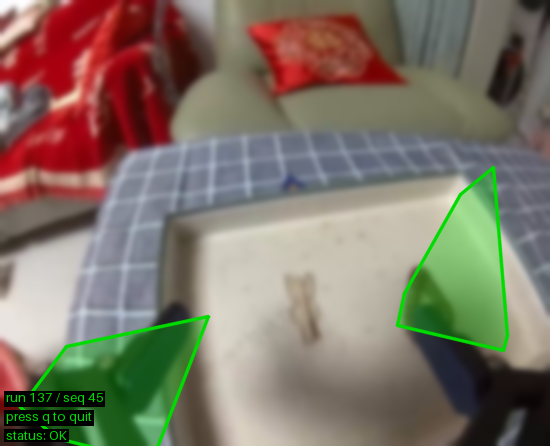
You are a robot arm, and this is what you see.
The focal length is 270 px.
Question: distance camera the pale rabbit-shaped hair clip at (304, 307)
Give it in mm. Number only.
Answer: 181

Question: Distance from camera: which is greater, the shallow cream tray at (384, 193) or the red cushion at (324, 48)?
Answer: red cushion

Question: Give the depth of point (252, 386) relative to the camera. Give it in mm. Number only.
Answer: 147

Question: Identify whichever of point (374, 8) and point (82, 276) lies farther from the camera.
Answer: point (374, 8)

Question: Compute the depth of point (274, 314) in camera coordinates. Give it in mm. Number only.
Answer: 179

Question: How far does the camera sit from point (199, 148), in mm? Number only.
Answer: 318

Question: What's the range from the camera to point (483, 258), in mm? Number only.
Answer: 196

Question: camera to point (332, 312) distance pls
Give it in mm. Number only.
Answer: 178

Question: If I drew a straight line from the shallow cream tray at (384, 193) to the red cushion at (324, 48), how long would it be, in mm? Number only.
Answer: 656

